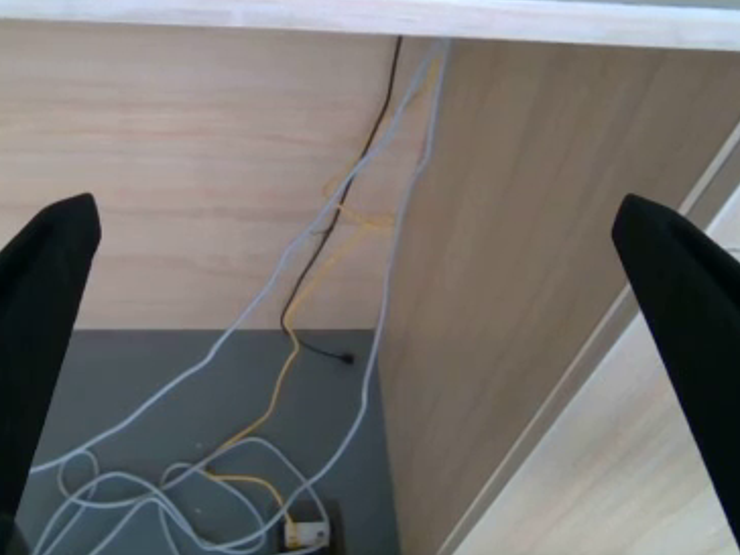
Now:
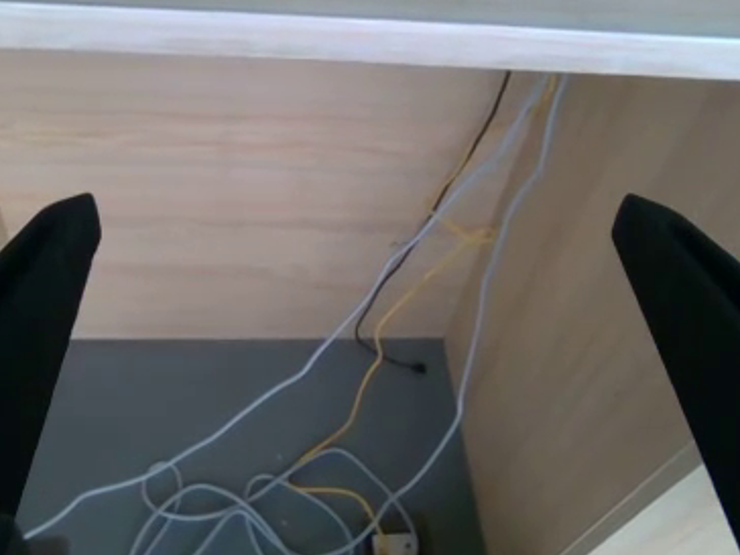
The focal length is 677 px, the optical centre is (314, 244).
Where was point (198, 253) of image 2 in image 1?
[114, 241]
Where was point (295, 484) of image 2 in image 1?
[211, 472]
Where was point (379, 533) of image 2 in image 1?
[289, 521]
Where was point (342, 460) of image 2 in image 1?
[261, 449]
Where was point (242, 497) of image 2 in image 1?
[157, 484]
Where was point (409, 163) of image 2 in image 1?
[313, 150]
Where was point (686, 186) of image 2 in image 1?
[528, 164]
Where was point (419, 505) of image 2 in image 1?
[333, 493]
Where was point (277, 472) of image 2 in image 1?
[195, 460]
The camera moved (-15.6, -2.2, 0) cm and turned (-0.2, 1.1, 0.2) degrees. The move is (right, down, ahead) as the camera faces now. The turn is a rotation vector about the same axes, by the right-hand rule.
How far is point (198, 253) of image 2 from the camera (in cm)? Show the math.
Match in image 1: (114, 241)
Lens distortion: small
With the camera's turn undone = (114, 241) rotated by (0.2, -1.1, -0.2) degrees = (100, 239)
Parallax in x = 100 − 198 = -98 px
Pixels from centre = 100 − 314 = -214 px
Depth = (focal length × move right − pixels from centre × move ahead) ÷ parallax = (677 × (-15.6) − (-214) × 0) ÷ (-98) = (-10561.2 − 0) ÷ (-98) = -10561.2 ÷ (-98) = 107.8 cm
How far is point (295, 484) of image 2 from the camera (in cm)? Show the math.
Match in image 1: (211, 472)
Lens distortion: small
With the camera's turn undone = (211, 472) rotated by (0.2, -1.1, -0.2) degrees = (199, 470)
Parallax in x = 199 − 295 = -96 px
Pixels from centre = 199 − 314 = -115 px
Depth = (focal length × move right − pixels from centre × move ahead) ÷ parallax = (677 × (-15.6) − (-115) × 0) ÷ (-96) = (-10561.2 − 0) ÷ (-96) = -10561.2 ÷ (-96) = 110.0 cm
